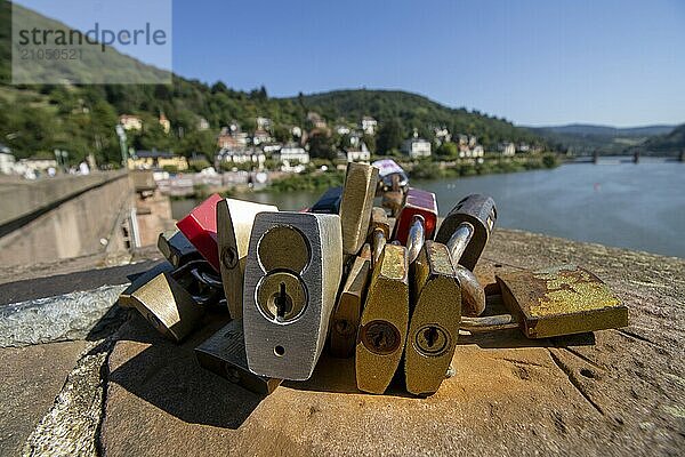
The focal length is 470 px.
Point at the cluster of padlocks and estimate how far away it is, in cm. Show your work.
Location: (353, 287)
Opposite edges: (134, 283), (610, 290)
Size in the image = √((610 - 134)² + (290 - 283)²) = 476 px
Physical size ≈ 17.4 cm
Distance = focal length · physical size / size in the image = 470 · 17.4 / 476 = 17.2 cm
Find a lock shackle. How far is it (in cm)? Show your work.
Location: (489, 323)
Opposite edges: (459, 326), (517, 321)
Size in the image = √((517 - 459)² + (326 - 321)²) = 58 px
Physical size ≈ 2.3 cm
Distance = focal length · physical size / size in the image = 470 · 2.3 / 58 = 18.6 cm
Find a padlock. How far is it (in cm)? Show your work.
Location: (553, 304)
Opposite edges: (461, 319), (626, 306)
Size in the image = √((626 - 461)² + (319 - 306)²) = 166 px
Physical size ≈ 6.8 cm
Distance = focal length · physical size / size in the image = 470 · 6.8 / 166 = 19.3 cm
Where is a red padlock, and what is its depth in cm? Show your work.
Location: (203, 229)
Opposite edges: (200, 203), (217, 271)
Size in the image = √((217 - 200)² + (271 - 203)²) = 70 px
Physical size ≈ 3.1 cm
Distance = focal length · physical size / size in the image = 470 · 3.1 / 70 = 20.8 cm
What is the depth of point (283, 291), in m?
0.139
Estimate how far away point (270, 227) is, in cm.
13.5
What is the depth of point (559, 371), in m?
0.177
